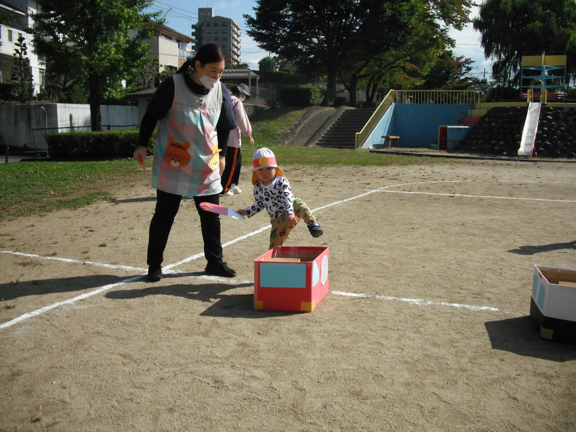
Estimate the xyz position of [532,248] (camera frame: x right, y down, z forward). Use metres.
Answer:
(2.96, 0.40, 6.07)

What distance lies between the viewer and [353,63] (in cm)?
4009

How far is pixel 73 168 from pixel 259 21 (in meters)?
27.2

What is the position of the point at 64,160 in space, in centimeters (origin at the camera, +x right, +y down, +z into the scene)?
(-862, -213, 1931)

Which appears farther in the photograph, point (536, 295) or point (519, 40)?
point (519, 40)

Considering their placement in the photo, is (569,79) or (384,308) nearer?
(384,308)

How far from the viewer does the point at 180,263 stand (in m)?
5.57

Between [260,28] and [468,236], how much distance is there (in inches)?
1400

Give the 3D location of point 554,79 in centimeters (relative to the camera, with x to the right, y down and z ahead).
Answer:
(1857, -953, 3500)

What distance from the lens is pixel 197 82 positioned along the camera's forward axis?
4.70 m

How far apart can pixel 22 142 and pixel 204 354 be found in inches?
1127

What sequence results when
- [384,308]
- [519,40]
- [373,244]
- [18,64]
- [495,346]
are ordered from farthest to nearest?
[519,40] > [18,64] > [373,244] > [384,308] > [495,346]

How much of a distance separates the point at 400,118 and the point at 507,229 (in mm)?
26088

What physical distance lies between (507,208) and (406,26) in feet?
105

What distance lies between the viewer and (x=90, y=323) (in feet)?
12.7

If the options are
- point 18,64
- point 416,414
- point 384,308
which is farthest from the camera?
point 18,64

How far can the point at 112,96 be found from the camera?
2480 cm

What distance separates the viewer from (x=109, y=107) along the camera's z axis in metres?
31.3

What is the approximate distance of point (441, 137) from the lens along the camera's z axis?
26562 millimetres

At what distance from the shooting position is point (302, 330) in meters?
3.73

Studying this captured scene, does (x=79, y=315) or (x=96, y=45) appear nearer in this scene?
(x=79, y=315)

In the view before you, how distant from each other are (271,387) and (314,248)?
1.90 meters

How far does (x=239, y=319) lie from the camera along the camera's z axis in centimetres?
396
